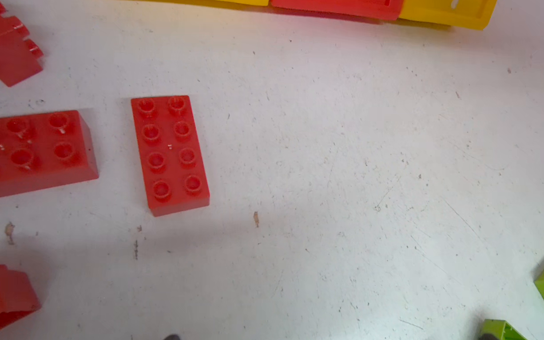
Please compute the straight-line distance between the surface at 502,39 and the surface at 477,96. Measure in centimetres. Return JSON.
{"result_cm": 11.9}

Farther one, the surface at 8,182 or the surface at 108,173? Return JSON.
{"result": "surface at 108,173"}

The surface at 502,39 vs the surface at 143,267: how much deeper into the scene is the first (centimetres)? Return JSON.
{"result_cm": 16.0}

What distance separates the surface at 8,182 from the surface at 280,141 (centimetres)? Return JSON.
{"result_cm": 14.5}

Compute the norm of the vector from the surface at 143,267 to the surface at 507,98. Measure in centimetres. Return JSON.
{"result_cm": 38.9}

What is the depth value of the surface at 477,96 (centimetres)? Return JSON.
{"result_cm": 29.6}

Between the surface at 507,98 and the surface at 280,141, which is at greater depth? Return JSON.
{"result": "surface at 507,98"}

